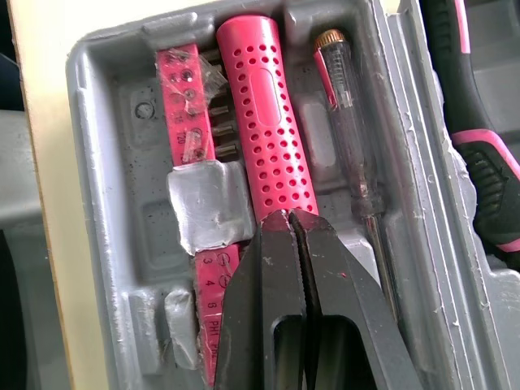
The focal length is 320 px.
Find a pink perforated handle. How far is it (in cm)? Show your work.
Position in the image: (264, 122)
Edges: (238, 123), (292, 112)
Size in pixels = √((292 - 238)² + (123 - 112)²) = 55 px
True size ≈ 2.1 cm
Distance from the camera = focal length × true size / size in pixels = 320 × 2.1 / 55 = 12.2 cm
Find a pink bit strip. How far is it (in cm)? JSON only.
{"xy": [191, 122], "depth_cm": 11.8}
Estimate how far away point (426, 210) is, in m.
0.104
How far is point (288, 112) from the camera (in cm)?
11.6
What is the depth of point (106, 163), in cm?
12.3
